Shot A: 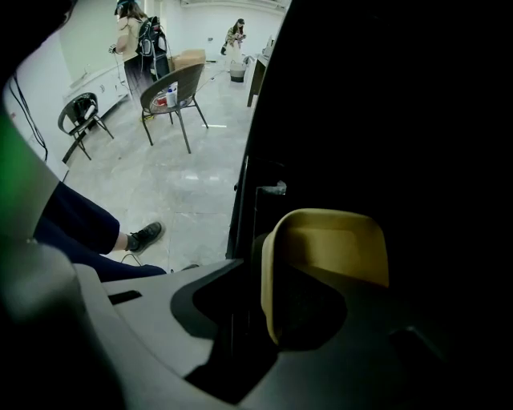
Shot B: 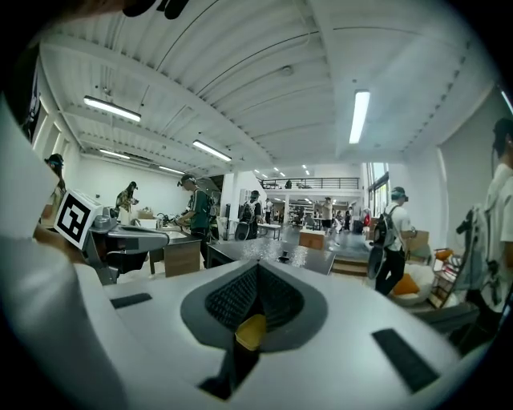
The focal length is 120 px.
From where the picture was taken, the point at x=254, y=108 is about 166.8 centimetres away.
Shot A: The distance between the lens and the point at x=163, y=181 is 76.5 centimetres.
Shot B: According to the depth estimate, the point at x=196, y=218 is 153.8 centimetres from the camera.
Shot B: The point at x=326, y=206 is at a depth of 393.1 centimetres.
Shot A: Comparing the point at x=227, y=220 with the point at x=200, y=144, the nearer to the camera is the point at x=227, y=220.
